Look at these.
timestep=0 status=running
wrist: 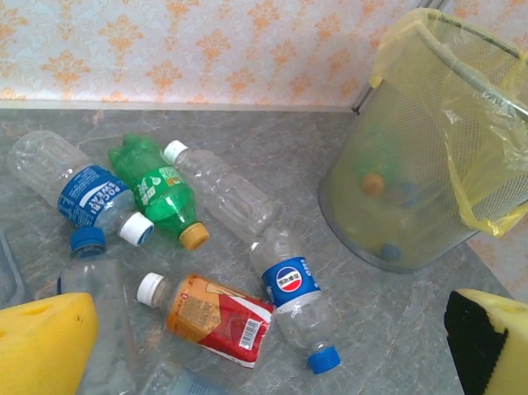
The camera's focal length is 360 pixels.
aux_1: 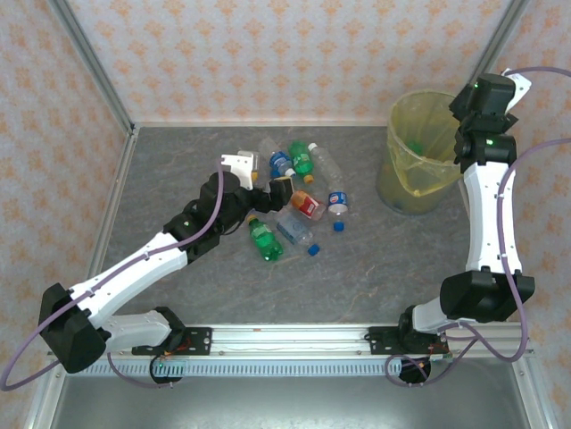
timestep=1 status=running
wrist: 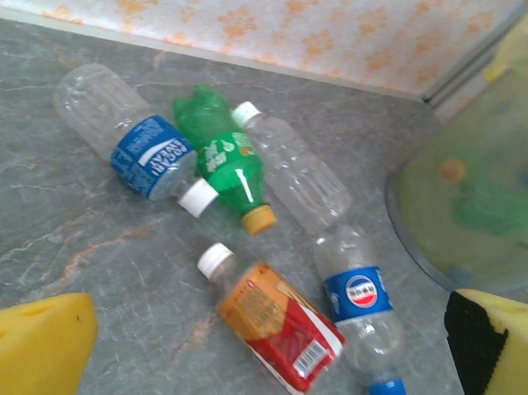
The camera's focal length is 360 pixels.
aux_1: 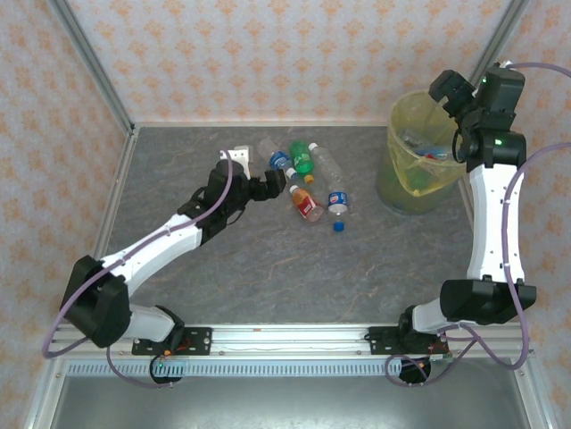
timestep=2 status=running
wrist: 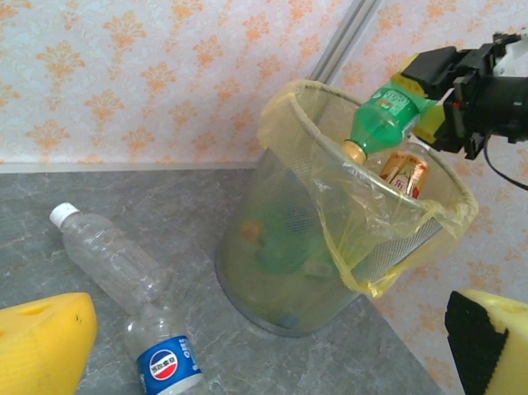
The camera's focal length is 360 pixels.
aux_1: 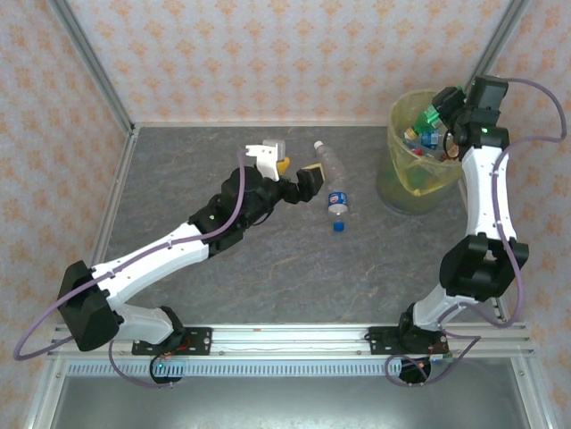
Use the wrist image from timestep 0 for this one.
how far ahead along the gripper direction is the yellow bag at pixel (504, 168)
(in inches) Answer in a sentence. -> The forward distance from the fingertips along the tool axis to the yellow bag at pixel (504, 168) is 9 inches.
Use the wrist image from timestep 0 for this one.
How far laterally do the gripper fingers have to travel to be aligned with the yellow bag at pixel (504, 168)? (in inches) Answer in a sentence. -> The arm's lateral step to align the jaws with the yellow bag at pixel (504, 168) is 9 inches to the right.
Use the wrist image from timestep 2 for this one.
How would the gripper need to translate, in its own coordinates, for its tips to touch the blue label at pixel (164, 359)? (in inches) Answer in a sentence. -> The hand-frame displacement from the fingertips to the blue label at pixel (164, 359) is 4 inches to the left, 9 inches down and 6 inches forward.
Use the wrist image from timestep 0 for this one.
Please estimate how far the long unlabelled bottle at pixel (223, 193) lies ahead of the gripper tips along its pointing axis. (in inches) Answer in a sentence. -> Counting only the direction the gripper points, the long unlabelled bottle at pixel (223, 193) is ahead of the jaw tips by 12 inches.
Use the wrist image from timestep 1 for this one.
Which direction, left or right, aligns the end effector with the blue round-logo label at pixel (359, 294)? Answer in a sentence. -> To reach the blue round-logo label at pixel (359, 294), the hand has to go right.
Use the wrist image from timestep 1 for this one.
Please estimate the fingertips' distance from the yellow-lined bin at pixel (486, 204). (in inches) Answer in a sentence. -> From the end effector fingertips to the yellow-lined bin at pixel (486, 204) it is 14 inches.
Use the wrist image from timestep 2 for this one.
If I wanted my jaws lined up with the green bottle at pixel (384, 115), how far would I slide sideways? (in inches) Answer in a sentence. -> I need to move sideways to line up with the green bottle at pixel (384, 115), and the move is 5 inches to the right.
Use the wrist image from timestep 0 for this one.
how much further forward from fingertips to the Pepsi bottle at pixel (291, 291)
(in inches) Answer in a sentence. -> The approach-axis offset between the TCP and the Pepsi bottle at pixel (291, 291) is 8 inches.
